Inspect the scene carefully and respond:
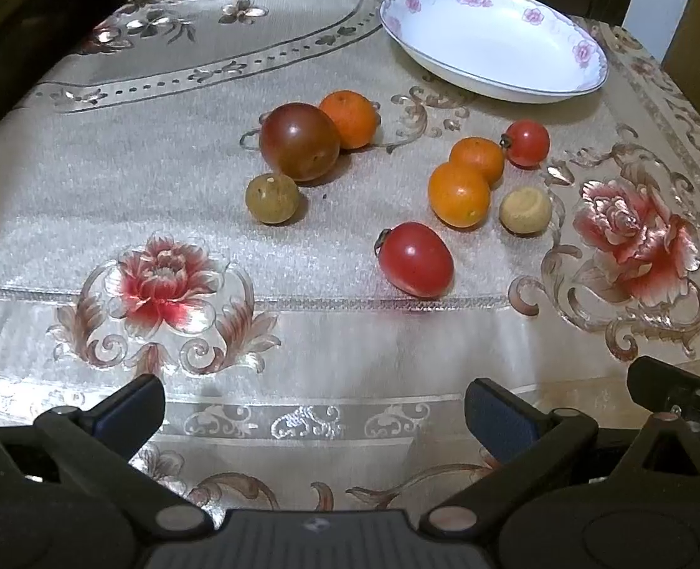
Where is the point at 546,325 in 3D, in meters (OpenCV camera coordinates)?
(0.093, 0.019, 0.205)

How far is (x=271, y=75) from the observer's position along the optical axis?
0.30 m

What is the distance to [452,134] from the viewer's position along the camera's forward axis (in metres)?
0.28

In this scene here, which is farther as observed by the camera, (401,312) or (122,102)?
(122,102)

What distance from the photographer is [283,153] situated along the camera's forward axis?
21.8 cm

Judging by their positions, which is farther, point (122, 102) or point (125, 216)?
point (122, 102)

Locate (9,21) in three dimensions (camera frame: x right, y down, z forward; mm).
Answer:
(-254, -200, 238)

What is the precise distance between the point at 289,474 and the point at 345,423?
0.03 m

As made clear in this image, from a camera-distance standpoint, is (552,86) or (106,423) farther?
(552,86)

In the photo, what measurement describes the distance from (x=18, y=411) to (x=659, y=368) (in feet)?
0.82

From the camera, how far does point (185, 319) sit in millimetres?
192

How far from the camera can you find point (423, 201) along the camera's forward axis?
0.795ft

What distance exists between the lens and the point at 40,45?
27.6 cm

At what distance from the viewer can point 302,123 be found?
0.709 feet

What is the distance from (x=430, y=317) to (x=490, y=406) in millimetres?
79

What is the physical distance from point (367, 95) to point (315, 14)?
4.91 inches

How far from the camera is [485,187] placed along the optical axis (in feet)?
0.72
